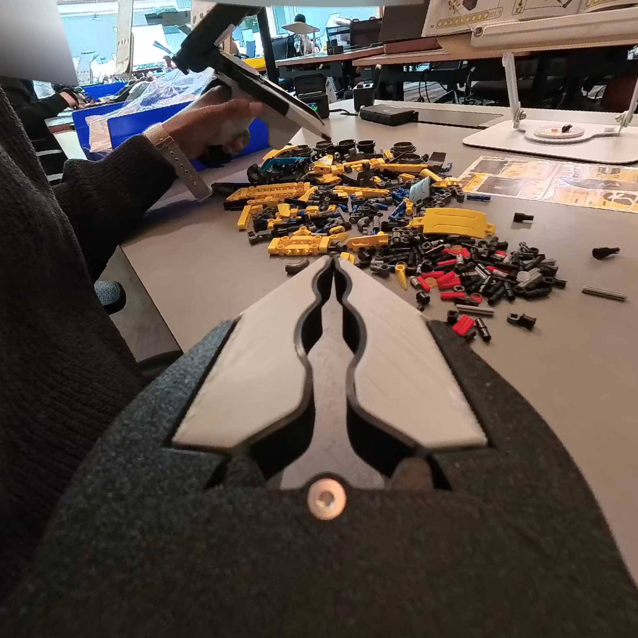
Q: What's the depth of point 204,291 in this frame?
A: That's 27.9 centimeters.
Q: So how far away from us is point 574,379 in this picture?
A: 16.8 centimeters or so.
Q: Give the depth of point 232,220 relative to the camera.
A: Roughly 38.3 centimeters.
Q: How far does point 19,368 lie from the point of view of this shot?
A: Estimated at 17.3 centimeters.
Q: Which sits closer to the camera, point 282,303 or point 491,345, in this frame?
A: Point 282,303 is closer to the camera.
